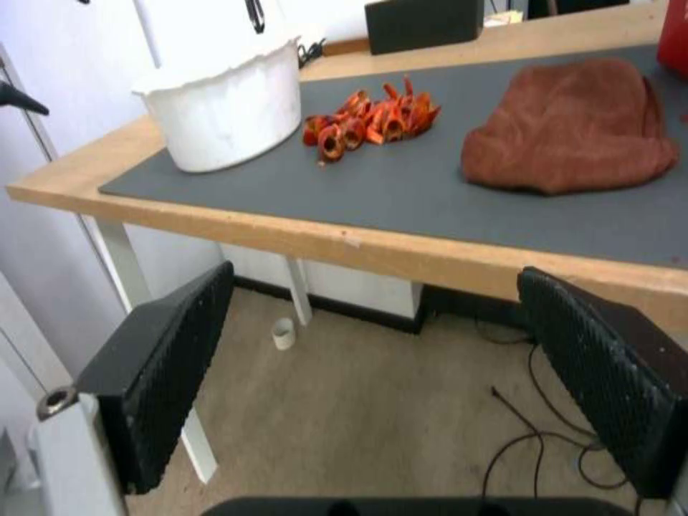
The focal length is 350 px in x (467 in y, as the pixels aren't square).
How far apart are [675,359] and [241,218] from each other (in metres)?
0.32

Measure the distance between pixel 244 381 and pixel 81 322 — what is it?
0.55 m

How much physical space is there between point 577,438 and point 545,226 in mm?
882

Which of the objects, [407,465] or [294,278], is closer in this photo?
[407,465]

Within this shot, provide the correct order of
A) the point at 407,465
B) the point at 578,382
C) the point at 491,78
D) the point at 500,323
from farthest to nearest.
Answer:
the point at 500,323, the point at 407,465, the point at 491,78, the point at 578,382

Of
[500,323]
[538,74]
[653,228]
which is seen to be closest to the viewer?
[653,228]

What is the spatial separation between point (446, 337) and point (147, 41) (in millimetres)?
1301

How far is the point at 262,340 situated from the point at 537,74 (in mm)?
1235

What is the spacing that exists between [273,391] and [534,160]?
3.663 ft

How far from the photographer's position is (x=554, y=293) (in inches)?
3.95

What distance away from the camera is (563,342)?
0.10m

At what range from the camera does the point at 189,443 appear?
0.99m

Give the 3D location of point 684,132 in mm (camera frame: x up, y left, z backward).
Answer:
(76, -271, -276)

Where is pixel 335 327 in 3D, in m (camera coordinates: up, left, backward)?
(-0.203, 0.034, -1.375)

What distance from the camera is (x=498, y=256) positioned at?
0.713 ft

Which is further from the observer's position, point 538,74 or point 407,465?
point 407,465

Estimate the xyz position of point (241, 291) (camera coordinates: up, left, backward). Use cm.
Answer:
(-11.7, 49.9, -168.4)

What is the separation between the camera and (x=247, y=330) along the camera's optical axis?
58.07 inches

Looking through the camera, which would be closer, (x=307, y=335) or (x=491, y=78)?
(x=491, y=78)

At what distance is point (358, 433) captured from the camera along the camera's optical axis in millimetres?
1052

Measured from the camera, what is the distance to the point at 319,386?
120.0 cm

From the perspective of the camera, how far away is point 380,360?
1.22 meters

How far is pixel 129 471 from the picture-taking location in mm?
72
